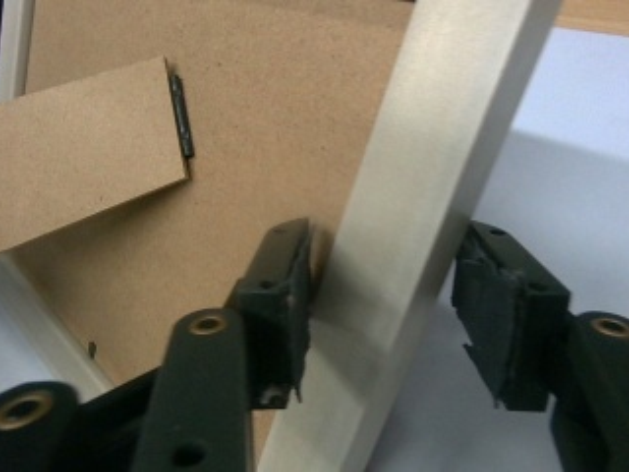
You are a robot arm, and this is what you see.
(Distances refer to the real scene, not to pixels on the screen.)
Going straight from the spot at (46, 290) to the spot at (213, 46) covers 18 cm.
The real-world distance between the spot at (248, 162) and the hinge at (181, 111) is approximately 4 cm.
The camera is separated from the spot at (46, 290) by 24 cm.
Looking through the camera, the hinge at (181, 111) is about 15 cm away.
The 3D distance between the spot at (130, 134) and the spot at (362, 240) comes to 10 cm.
